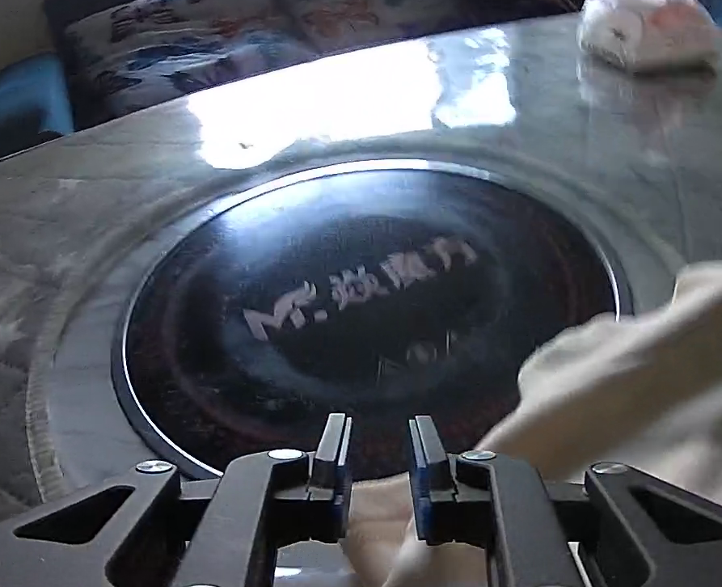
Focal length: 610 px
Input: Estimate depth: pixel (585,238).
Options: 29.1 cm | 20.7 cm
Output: 29.1 cm
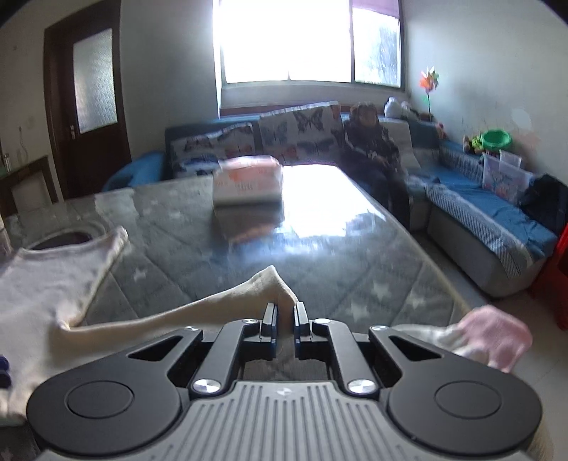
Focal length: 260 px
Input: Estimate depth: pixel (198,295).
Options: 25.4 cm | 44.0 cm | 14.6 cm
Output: 25.4 cm
